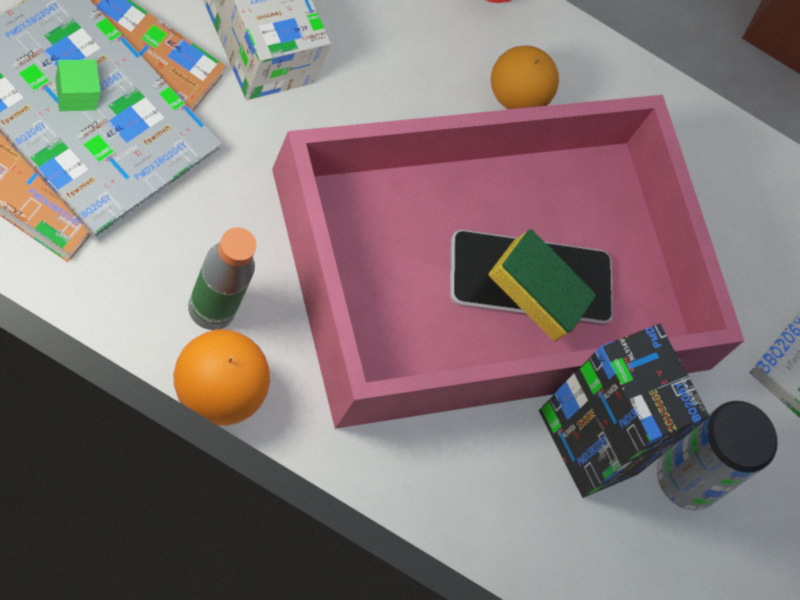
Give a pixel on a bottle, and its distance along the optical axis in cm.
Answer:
(223, 280), 147.3 cm

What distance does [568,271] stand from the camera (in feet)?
5.350

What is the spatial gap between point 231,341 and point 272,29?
0.314 meters

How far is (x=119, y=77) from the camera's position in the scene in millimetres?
1606

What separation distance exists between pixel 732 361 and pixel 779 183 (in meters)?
0.214

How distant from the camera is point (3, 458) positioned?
1349 millimetres

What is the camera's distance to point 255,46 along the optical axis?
5.261 feet

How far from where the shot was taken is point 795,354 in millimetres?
1689

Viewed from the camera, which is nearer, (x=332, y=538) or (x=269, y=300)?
(x=332, y=538)

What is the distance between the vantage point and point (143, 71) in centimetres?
161.5

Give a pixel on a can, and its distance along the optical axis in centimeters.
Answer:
(718, 455), 151.0 centimeters

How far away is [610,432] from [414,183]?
1.073 ft

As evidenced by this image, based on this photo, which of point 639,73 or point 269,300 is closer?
point 269,300

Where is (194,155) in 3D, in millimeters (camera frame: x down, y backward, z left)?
(-131, -1595, 187)

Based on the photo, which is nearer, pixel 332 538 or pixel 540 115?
pixel 332 538

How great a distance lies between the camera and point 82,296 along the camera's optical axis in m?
1.544

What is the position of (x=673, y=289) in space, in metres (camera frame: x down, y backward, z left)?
(-0.010, -1.702, -0.265)

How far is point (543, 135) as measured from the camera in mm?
1689

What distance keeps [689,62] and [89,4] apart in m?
1.537
